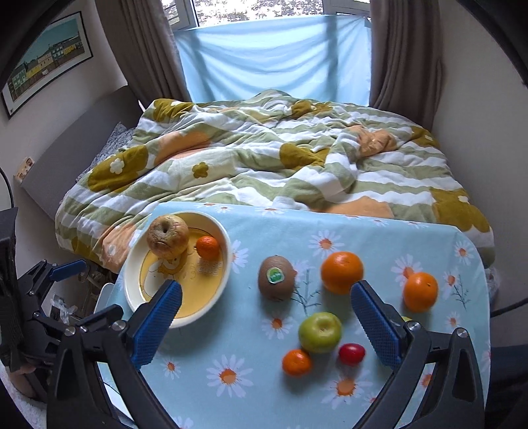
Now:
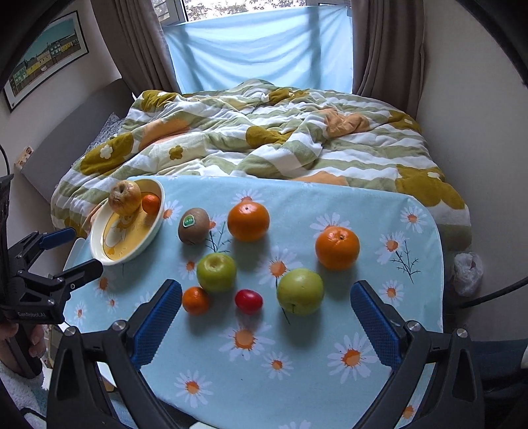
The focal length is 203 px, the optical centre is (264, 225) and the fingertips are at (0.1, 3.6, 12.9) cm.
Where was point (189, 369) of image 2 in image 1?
[290, 426]
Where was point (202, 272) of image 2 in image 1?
[312, 338]
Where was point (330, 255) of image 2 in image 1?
[418, 302]
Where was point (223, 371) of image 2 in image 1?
[326, 419]
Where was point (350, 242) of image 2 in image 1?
[433, 287]
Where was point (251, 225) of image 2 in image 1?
[350, 279]
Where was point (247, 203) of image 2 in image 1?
[341, 253]
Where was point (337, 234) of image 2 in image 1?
[424, 281]
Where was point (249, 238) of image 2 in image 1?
[345, 291]
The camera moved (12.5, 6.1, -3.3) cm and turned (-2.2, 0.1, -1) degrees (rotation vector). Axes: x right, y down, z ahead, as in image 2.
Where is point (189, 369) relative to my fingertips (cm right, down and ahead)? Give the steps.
Same point in image 1: (290, 426)
Lens distortion: too large to triangulate
Estimated depth ≈ 20.1 cm
Right of the camera ≈ -9.6 cm
Down from the camera ≈ 18.7 cm
From the fingertips = (right, down, depth) - fingertips = (-9.6, 18.7, 20.1) - (0.1, 3.6, 12.9) = (-9.7, 15.1, 7.2) cm
Between the fingers? no
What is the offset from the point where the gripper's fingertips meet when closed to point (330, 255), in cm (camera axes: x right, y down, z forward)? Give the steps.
Same point in image 1: (418, 302)
Lens distortion: too large to triangulate
Estimated depth ≈ 23.2 cm
Right of the camera ≈ 7.9 cm
Down from the camera ≈ 3.6 cm
From the fingertips = (right, down, depth) - fingertips = (7.9, 3.6, 23.2) - (0.1, 3.6, 12.9) = (7.8, 0.0, 10.3) cm
Between the fingers? no
